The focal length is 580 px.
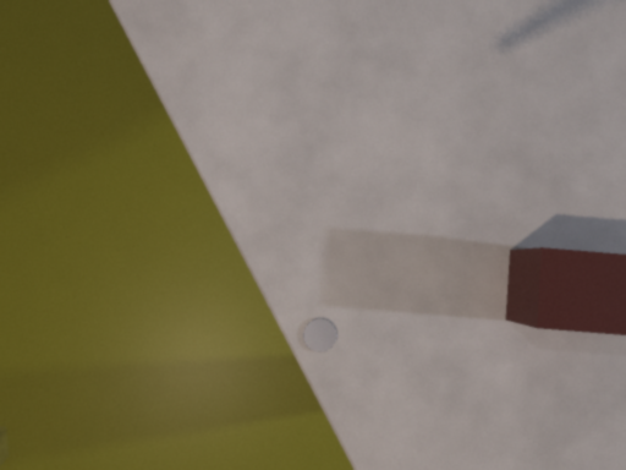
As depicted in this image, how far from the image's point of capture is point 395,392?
0.429m

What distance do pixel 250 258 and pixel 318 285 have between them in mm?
54

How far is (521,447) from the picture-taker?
429 mm

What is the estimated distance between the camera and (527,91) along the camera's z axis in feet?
1.456

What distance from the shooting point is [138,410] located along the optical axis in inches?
51.72

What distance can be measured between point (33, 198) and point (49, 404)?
465 millimetres

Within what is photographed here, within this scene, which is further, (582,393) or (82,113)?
(82,113)

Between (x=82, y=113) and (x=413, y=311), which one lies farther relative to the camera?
(x=82, y=113)

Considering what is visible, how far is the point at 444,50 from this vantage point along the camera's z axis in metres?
0.444

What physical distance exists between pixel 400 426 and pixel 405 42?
11.30 inches

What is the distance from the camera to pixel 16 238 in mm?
1328

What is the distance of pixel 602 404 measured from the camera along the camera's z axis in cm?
43.2

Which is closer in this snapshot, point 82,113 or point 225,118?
point 225,118

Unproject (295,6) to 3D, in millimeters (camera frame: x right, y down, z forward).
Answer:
(-13, -173, 443)

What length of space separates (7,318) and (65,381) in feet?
0.630

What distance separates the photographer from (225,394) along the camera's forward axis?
132.0 centimetres

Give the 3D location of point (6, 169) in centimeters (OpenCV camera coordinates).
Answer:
(-70.1, -15.0, 133.6)
